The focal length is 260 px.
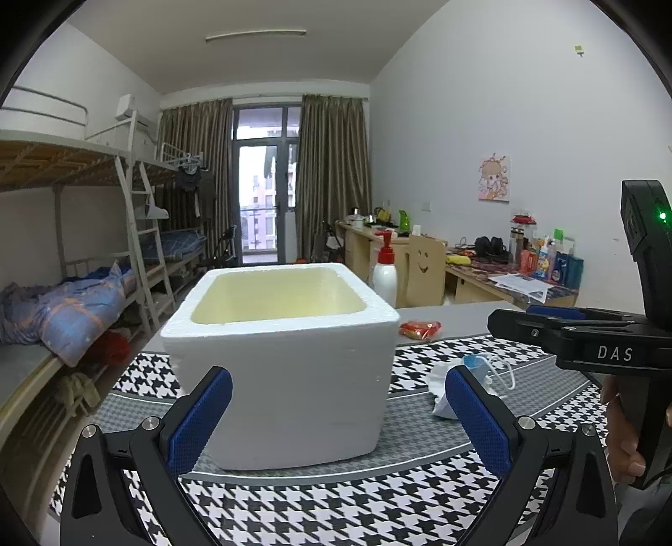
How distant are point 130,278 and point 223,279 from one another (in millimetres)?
1734

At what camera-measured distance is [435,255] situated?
1.172 metres

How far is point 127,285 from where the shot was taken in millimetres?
1359

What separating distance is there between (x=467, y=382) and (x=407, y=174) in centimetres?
288.7

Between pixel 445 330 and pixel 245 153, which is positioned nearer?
pixel 445 330

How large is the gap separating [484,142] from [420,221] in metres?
1.121

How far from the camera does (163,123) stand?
2.688 m

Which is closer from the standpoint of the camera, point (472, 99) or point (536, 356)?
point (536, 356)

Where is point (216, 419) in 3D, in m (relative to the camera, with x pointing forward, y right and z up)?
(0.086, -0.049, -0.050)

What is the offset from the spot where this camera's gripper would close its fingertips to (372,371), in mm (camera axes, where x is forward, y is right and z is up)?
(59, 26, -25)

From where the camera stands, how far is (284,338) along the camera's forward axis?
6.40 inches

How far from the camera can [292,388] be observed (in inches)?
6.97

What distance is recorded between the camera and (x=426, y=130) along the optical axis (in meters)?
2.019

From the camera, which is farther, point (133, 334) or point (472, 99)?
point (133, 334)

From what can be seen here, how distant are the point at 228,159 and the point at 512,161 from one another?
11.588ft

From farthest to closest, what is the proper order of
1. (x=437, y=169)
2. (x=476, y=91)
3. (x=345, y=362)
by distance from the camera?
(x=437, y=169)
(x=476, y=91)
(x=345, y=362)

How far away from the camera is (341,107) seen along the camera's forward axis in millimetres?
3234

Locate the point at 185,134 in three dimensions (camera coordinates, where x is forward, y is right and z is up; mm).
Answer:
(2871, -2314, 2400)

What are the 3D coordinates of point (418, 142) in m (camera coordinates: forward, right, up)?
(2.205, 0.815, 1.522)

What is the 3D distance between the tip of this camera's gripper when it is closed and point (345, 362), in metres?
0.052

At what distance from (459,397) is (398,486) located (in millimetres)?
175

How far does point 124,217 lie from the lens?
239.6cm

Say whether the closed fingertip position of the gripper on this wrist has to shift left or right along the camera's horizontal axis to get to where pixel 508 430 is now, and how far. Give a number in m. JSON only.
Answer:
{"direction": "right", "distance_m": 0.054}

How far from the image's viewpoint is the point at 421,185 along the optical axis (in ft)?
7.484

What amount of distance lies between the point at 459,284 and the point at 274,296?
97.1 cm

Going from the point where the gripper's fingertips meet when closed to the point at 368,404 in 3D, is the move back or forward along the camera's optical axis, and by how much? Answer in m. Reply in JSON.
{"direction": "forward", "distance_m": 0.071}

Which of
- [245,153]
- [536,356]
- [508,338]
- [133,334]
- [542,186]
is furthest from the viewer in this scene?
[245,153]
